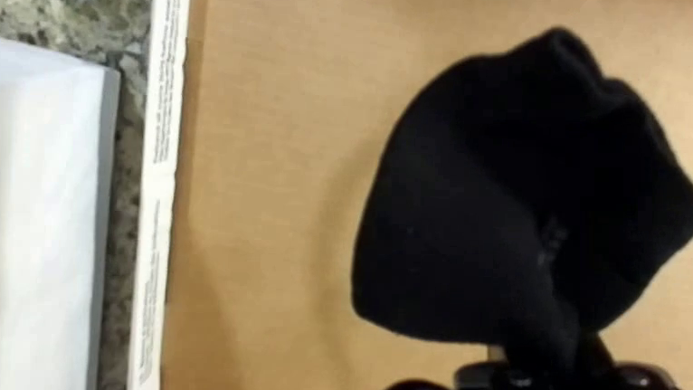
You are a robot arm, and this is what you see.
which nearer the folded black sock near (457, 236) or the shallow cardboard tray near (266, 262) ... the folded black sock
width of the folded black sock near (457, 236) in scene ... 2.7 inches
